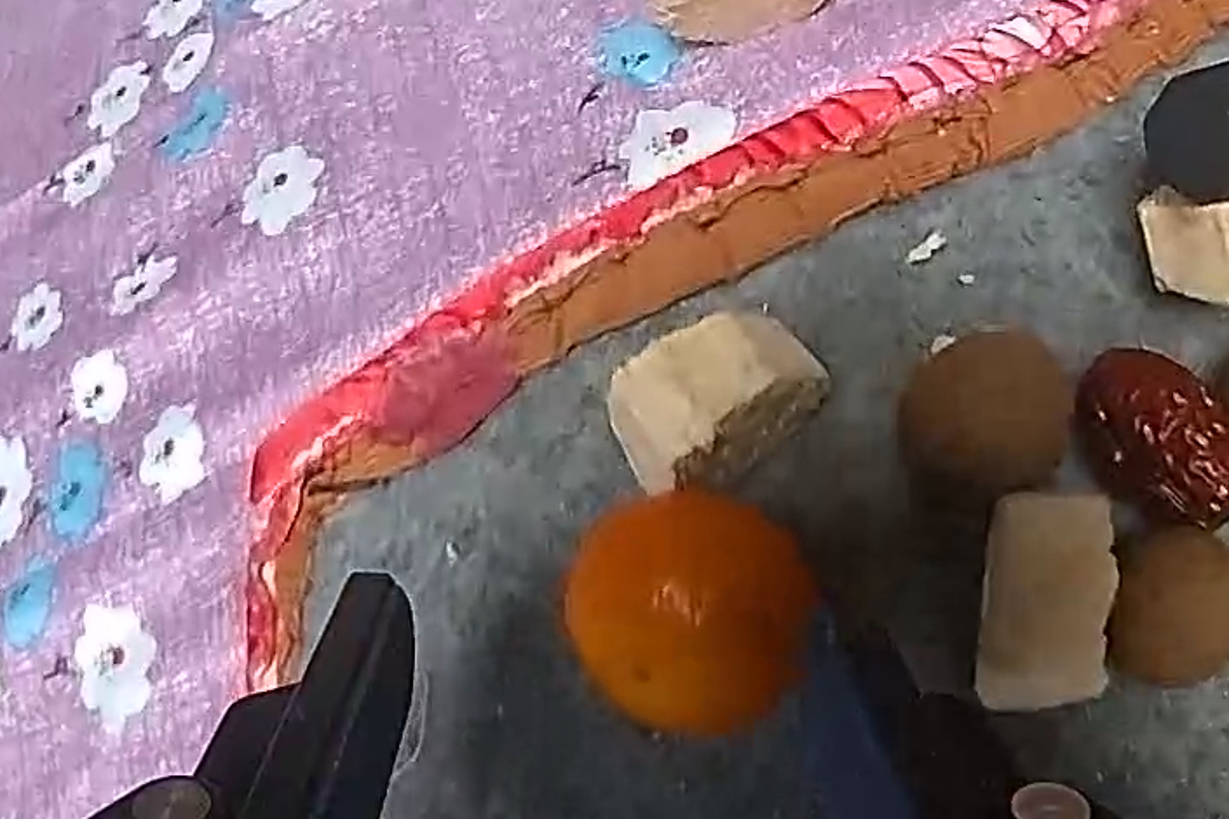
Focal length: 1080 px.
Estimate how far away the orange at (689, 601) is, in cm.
13.7
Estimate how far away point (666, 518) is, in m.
0.134
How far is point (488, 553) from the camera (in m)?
0.169
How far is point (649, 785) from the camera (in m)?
0.147
